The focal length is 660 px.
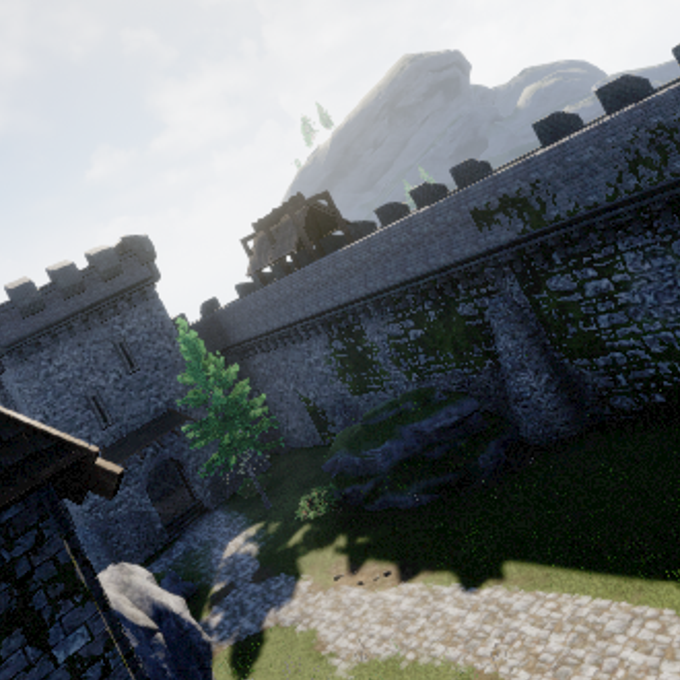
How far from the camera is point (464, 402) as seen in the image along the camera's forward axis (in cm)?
2898

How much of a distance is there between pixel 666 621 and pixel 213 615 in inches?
671

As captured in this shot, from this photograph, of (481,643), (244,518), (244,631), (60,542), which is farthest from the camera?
(244,518)

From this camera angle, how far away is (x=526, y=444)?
1101 inches

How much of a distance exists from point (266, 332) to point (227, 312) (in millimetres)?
4149

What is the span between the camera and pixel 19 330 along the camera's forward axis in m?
36.3

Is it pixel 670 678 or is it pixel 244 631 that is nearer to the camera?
pixel 670 678

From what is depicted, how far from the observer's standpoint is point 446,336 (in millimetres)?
31035

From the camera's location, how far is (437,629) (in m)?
19.8

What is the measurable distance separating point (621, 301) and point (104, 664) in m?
21.2

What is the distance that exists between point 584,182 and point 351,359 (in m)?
18.2

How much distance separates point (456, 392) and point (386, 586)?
10200mm

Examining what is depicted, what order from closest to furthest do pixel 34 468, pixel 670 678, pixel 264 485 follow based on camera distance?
pixel 34 468 → pixel 670 678 → pixel 264 485

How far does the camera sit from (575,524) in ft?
70.3

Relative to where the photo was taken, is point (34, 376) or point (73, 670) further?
point (34, 376)

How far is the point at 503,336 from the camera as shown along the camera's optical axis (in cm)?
2738

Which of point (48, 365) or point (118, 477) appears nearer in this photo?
point (118, 477)

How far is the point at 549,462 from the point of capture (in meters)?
25.8

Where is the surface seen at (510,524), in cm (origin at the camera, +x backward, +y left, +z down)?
(-2328, -542, 575)

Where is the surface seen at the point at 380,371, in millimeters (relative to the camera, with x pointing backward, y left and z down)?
(-35916, -1996, 1406)

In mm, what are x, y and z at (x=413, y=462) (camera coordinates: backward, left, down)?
(-28617, -2880, 4765)

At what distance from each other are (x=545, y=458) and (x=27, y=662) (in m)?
22.1

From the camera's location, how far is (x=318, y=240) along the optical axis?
3989 centimetres
